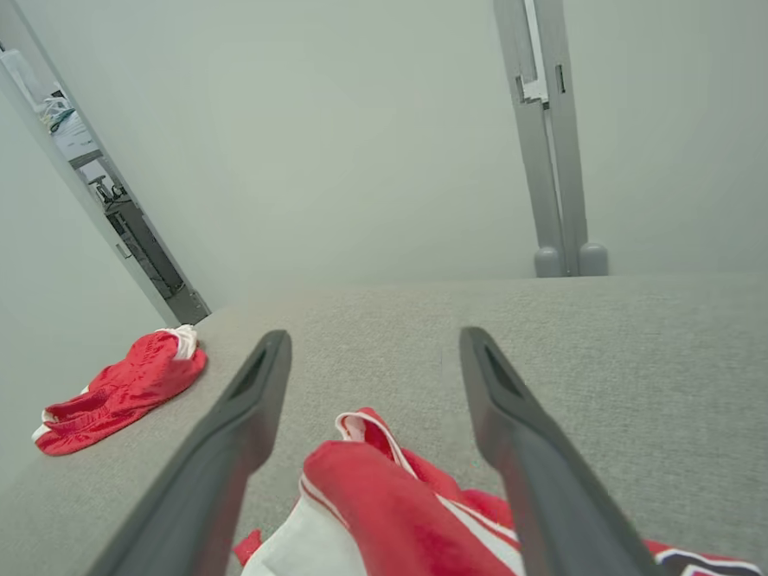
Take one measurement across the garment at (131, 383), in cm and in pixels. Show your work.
Physical span ~ 22.3 cm
Edge pixels: (35, 444), (198, 341)
Span in the image = sqrt((198 - 35)**2 + (444 - 341)**2) = 193 px
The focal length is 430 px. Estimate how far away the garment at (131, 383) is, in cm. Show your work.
Depth = focal length * physical span / span in the image = 430 * 22.3 / 193 = 49.7 cm
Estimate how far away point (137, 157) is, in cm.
103.8
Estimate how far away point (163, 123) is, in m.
0.934
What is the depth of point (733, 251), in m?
0.568
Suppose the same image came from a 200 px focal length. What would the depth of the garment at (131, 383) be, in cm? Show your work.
Depth = focal length * physical span / span in the image = 200 * 22.3 / 193 = 23.1 cm
